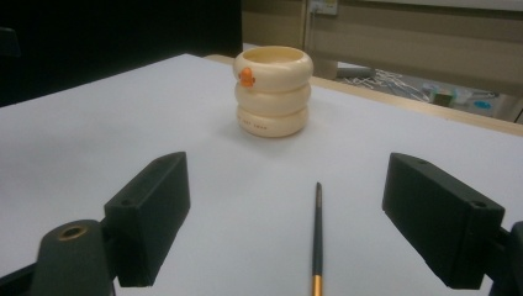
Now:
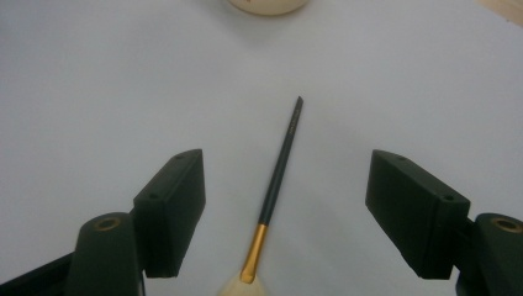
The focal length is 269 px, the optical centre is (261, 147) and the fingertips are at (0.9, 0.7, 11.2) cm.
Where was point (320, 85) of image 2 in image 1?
[331, 173]
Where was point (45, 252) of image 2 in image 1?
out of view
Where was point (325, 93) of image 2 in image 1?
[336, 177]
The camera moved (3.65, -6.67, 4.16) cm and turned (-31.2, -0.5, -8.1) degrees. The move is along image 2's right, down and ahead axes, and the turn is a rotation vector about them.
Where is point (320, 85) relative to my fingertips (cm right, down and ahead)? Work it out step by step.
Match in image 1: (331, 173)
Lens distortion: small
Without the rotation = (331, 173) rotated by (31.2, 0.5, 8.1) degrees = (347, 30)
Parallax in y = 30 - 85 = -55 px
Pixels from centre = 30 - 147 = -117 px
Depth = (focal length * move down - pixels from centre * move ahead) / parallax = (269 * (-6.67) - (-117) * 4.16) / (-55) = (-1794.23 - (-486.72)) / (-55) = -1307.51 / (-55) = 23.8 cm
Right of the camera = (x - centre x) * depth / focal length = (320 - 261) * 23.8 / 269 = 5.2 cm
Down from the camera = (y - centre y) * depth / focal length = (85 - 147) * 23.8 / 269 = -5.5 cm
From the fingertips = (right, down, depth) - fingertips = (5.2, -5.5, 23.8) - (0.9, 0.7, 11.2) = (4.3, -6.2, 12.6) cm
Between the fingers? no
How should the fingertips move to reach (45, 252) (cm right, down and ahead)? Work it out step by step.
Match in image 1: out of view, so can't triangulate
Depth: about 16.5 cm
Right of the camera: about -13.4 cm
Down from the camera: about 6.5 cm
From the fingertips = (right, down, depth) - fingertips = (-13.4, 6.5, 16.5) - (0.9, 0.7, 11.2) = (-14.3, 5.8, 5.3) cm
Between the fingers? no
